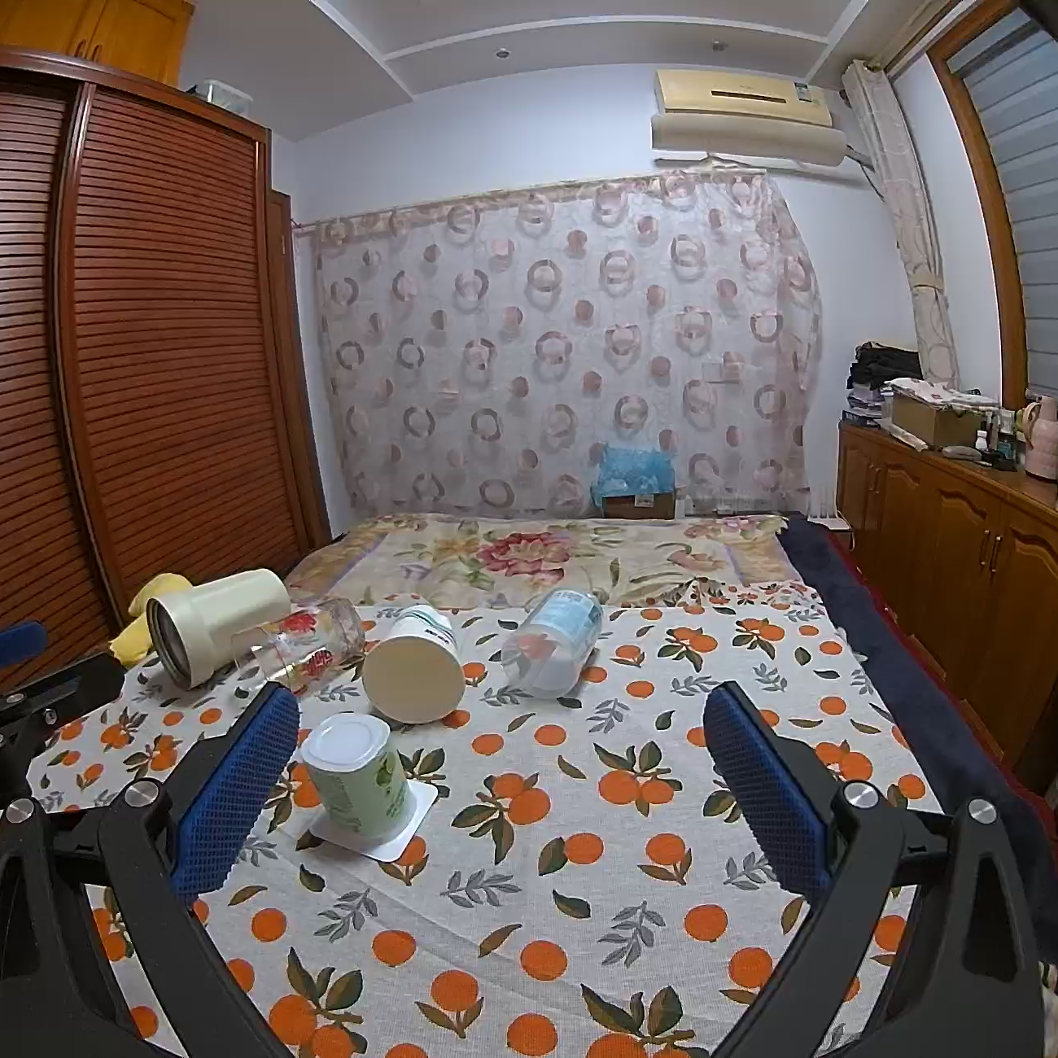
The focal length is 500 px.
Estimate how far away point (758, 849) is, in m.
0.202
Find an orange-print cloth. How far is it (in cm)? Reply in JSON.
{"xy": [587, 894], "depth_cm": 19.9}
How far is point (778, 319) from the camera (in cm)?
174.5
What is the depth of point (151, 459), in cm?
90.0
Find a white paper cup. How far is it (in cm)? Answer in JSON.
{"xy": [411, 670], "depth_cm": 33.1}
